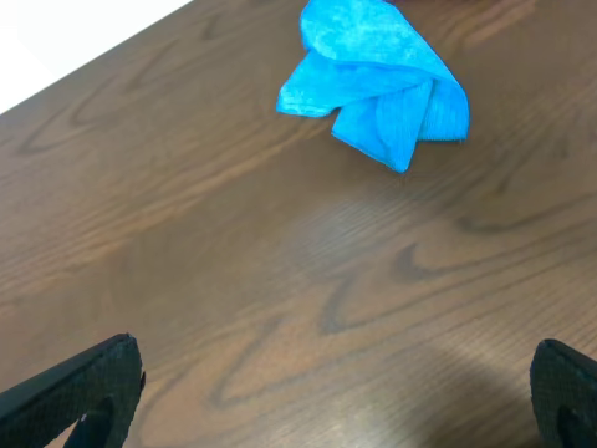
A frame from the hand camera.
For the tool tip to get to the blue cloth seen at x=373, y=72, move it 4.5 centimetres to the right, 3.4 centimetres up and 43.0 centimetres forward.
